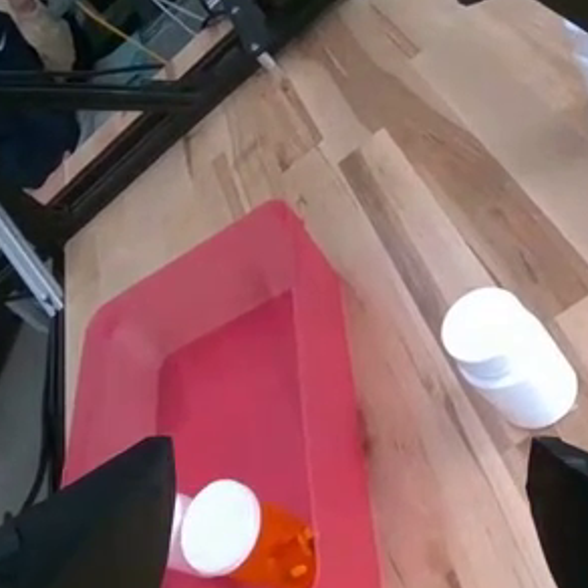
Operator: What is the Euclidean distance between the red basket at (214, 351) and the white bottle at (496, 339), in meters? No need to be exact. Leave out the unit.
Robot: 0.26
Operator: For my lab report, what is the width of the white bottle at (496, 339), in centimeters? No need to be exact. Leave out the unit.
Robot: 4
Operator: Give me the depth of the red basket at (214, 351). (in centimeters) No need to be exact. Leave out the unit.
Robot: 49
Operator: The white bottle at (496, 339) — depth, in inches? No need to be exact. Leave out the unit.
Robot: 10
